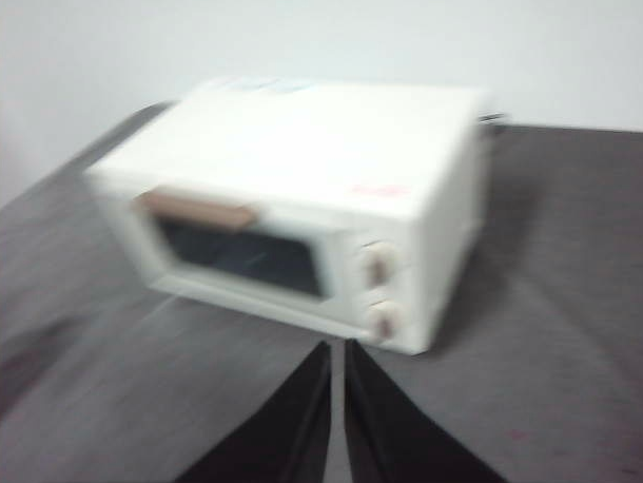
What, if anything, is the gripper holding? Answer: Nothing; it is empty.
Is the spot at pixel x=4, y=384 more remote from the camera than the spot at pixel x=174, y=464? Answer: yes
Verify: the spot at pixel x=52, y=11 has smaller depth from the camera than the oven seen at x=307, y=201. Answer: no
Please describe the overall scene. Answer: A white toy-like oven with a brown handle, a dark window and two knobs rests on a dark grey surface in front of a pale wall. The dark tips of a gripper appear at the bottom of the view. The image is somewhat blurry.
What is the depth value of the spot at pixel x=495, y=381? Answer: 47 cm, roughly.
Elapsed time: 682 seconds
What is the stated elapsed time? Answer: 682 seconds
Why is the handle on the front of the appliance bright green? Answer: It is brown, not green.
